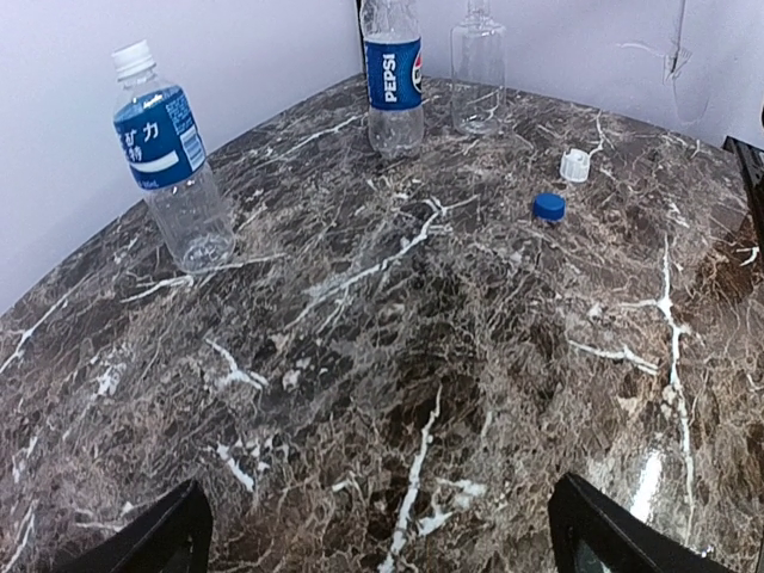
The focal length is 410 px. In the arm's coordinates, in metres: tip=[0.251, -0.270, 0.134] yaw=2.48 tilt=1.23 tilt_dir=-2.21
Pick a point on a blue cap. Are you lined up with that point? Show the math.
Blue cap: at (547, 205)
Where the gripper would land, going straight down: (401, 565)
Gap right in the picture ≈ 0.152 m
Gap up in the picture ≈ 0.278 m
Picture right, in the arm's axes = (cos(yaw), sin(yaw)) = (cos(2.48), sin(2.48)) = (-0.789, 0.614)
Picture up, in the arm's axes = (-sin(yaw), cos(yaw)) = (-0.614, -0.789)
Move = gap right · picture right + gap up · picture up = 0.152 · (-0.789, 0.614) + 0.278 · (-0.614, -0.789) = (-0.291, -0.126) m
Target = tip + move = (0.251, -0.270) + (-0.291, -0.126) = (-0.040, -0.396) m
Length of the move = √((-0.291)² + (-0.126)²) = 0.317 m
Lined up (within 0.02 m)? 0.317 ≥ 0.02, so no
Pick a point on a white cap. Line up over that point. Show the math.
White cap: at (134, 59)
Where the gripper would land, going straight down: (401, 565)
Gap right in the picture ≈ -0.166 m
Gap up in the picture ≈ 0.252 m
Picture right, in the arm's axes = (cos(yaw), sin(yaw)) = (cos(2.48), sin(2.48)) = (-0.789, 0.614)
Picture up, in the arm's axes = (-sin(yaw), cos(yaw)) = (-0.614, -0.789)
Move = gap right · picture right + gap up · picture up = -0.166 · (-0.789, 0.614) + 0.252 · (-0.614, -0.789) = (-0.024, -0.301) m
Target = tip + move = (0.251, -0.270) + (-0.024, -0.301) = (0.227, -0.571) m
Length of the move = √((-0.024)² + (-0.301)²) = 0.302 m
Already lined up (within 0.02 m)? 0.302 ≥ 0.02, so no
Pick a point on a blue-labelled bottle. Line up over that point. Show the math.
Blue-labelled bottle: at (155, 124)
Where the gripper would land, going straight down: (401, 565)
Gap right in the picture ≈ -0.158 m
Gap up in the picture ≈ 0.238 m
Picture right, in the arm's axes = (cos(yaw), sin(yaw)) = (cos(2.48), sin(2.48)) = (-0.789, 0.614)
Picture up, in the arm's axes = (-sin(yaw), cos(yaw)) = (-0.614, -0.789)
Move = gap right · picture right + gap up · picture up = -0.158 · (-0.789, 0.614) + 0.238 · (-0.614, -0.789) = (-0.021, -0.285) m
Target = tip + move = (0.251, -0.270) + (-0.021, -0.285) = (0.230, -0.555) m
Length of the move = √((-0.021)² + (-0.285)²) = 0.286 m
Already lined up (within 0.02 m)? 0.286 ≥ 0.02, so no
